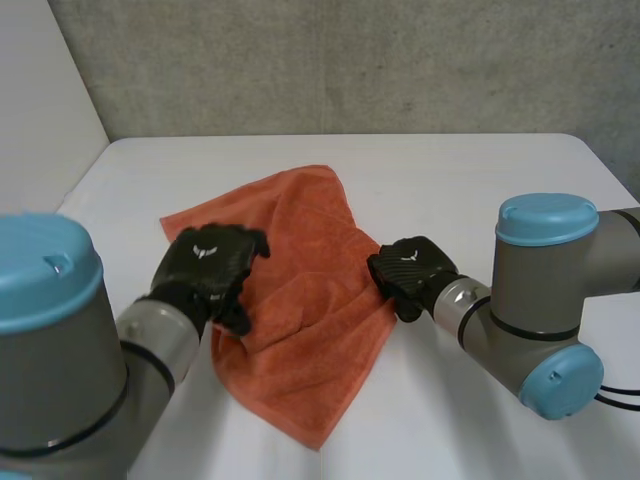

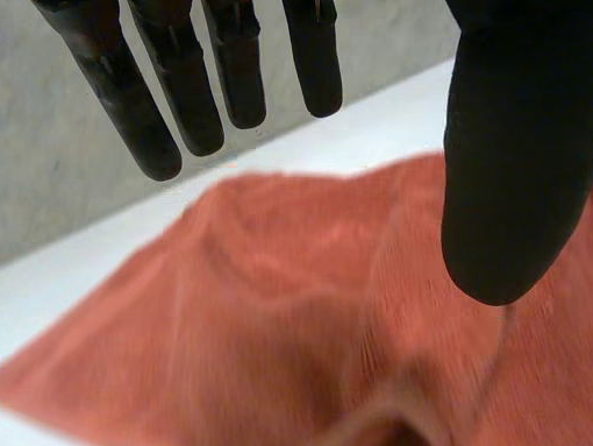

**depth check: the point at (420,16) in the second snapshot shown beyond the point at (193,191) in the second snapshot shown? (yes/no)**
yes

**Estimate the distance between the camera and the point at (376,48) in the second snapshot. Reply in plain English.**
Somewhere near 82.8cm.

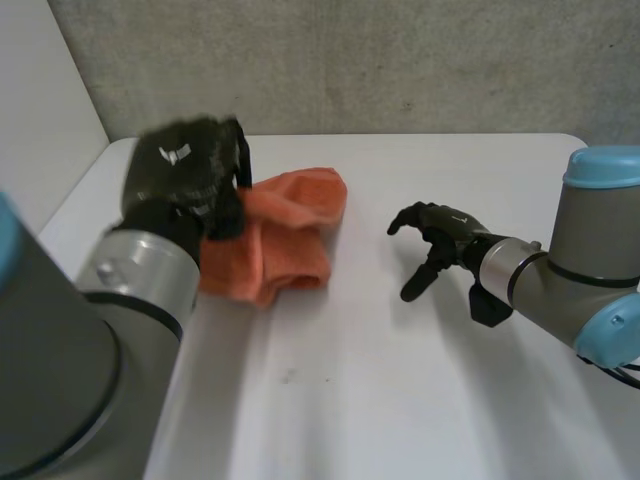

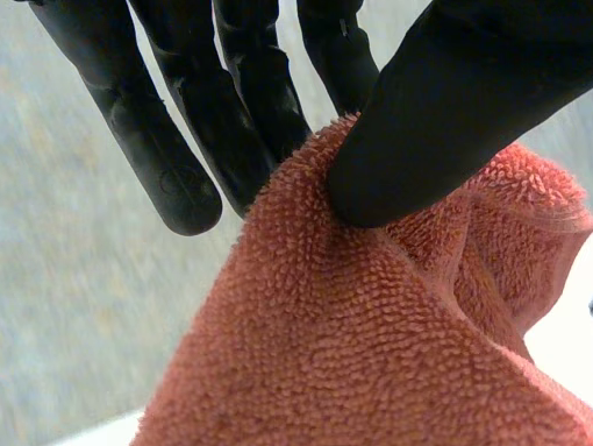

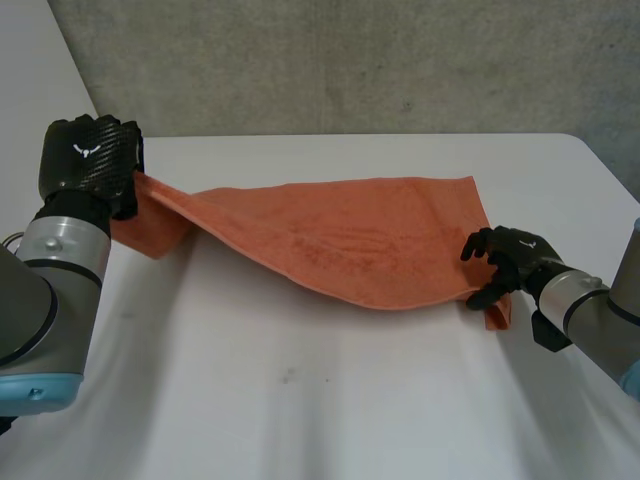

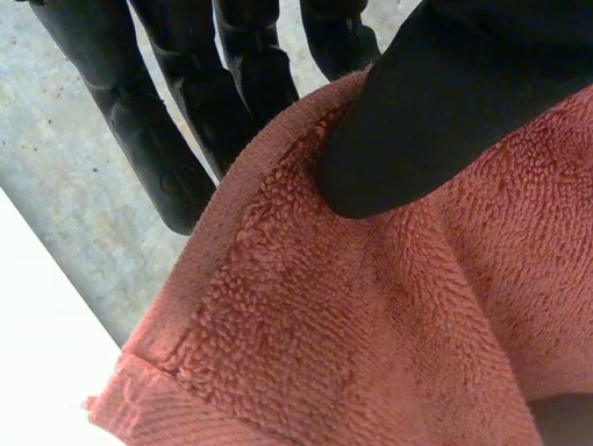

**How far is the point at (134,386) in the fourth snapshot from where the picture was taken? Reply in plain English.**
That's 72.0cm.

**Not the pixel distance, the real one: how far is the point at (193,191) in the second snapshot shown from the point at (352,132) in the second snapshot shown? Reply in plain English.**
About 25.3cm apart.

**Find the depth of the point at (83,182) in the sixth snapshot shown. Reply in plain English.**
Depth: 66.7cm.

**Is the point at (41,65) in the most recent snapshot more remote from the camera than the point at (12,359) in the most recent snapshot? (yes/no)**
yes

